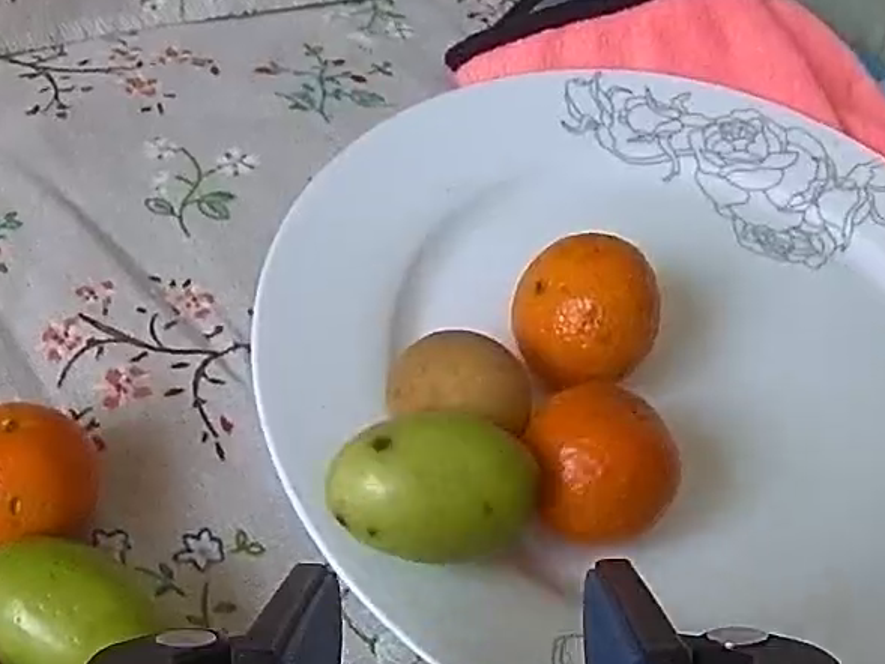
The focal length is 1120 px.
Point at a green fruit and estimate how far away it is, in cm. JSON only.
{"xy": [413, 485], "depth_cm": 19.4}
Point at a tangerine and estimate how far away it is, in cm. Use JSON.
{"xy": [606, 458], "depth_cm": 20.8}
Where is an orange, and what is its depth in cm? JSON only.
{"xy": [589, 295], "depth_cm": 23.5}
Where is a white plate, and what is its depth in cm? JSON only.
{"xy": [815, 275], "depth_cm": 29.0}
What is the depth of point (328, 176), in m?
0.27
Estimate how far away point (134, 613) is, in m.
0.18
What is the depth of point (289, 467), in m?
0.21
